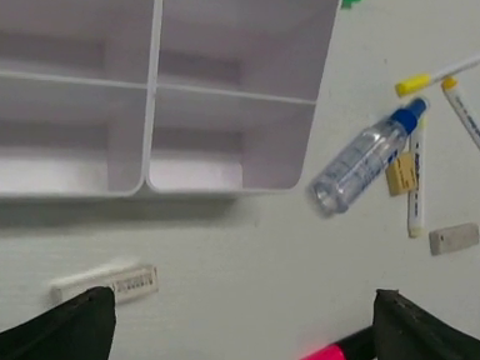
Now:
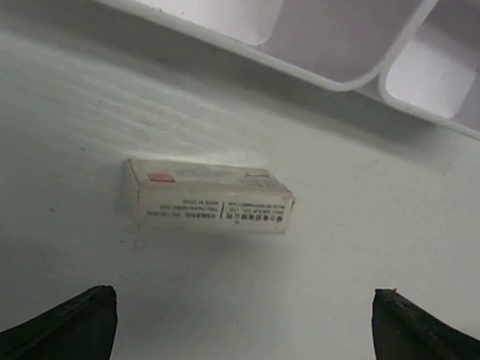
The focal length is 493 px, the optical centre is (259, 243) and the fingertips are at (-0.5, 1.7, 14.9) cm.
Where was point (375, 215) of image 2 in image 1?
[224, 266]
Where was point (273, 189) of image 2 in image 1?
[141, 267]
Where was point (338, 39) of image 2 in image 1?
[127, 173]
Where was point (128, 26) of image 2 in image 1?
[27, 213]
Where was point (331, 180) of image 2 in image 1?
[184, 254]
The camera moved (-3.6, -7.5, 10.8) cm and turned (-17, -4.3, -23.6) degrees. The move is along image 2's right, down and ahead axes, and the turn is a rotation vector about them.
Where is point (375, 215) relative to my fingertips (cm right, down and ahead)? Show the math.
Same point in image 1: (224, 266)
Lens distortion: small
Corrected for the turn = (224, 266) rotated by (17, 4.3, 23.6) degrees = (284, 112)
Parallax in y = 112 - 215 = -103 px
Pixels from centre = 112 - 243 = -131 px
Depth = (focal length * move down - pixels from centre * move ahead) / parallax = (493 * (-7.5) - (-131) * 10.8) / (-103) = (-3697.5 - (-1414.8)) / (-103) = -2282.7 / (-103) = 22.2 cm
Right of the camera = (x - centre x) * depth / focal length = (375 - 259) * 22.2 / 493 = 5.2 cm
Down from the camera = (y - centre y) * depth / focal length = (215 - 243) * 22.2 / 493 = -1.3 cm
From the fingertips = (right, down, depth) - fingertips = (5.2, -1.3, 22.2) - (-0.5, 1.7, 14.9) = (5.7, -3.0, 7.3) cm
Between the fingers? no
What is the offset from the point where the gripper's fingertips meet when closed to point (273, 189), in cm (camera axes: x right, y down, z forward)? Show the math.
Same point in image 1: (141, 267)
Lens distortion: small
Corrected for the turn = (141, 267) rotated by (17, 4.3, 23.6) degrees = (205, 79)
Parallax in y = 79 - 189 = -110 px
Pixels from centre = 79 - 243 = -164 px
Depth = (focal length * move down - pixels from centre * move ahead) / parallax = (493 * (-7.5) - (-164) * 10.8) / (-110) = (-3697.5 - (-1771.2)) / (-110) = -1926.3 / (-110) = 17.5 cm
Right of the camera = (x - centre x) * depth / focal length = (273 - 259) * 17.5 / 493 = 0.5 cm
Down from the camera = (y - centre y) * depth / focal length = (189 - 243) * 17.5 / 493 = -1.9 cm
From the fingertips = (right, down, depth) - fingertips = (0.5, -1.9, 17.5) - (-0.5, 1.7, 14.9) = (1.0, -3.6, 2.6) cm
Between the fingers? no
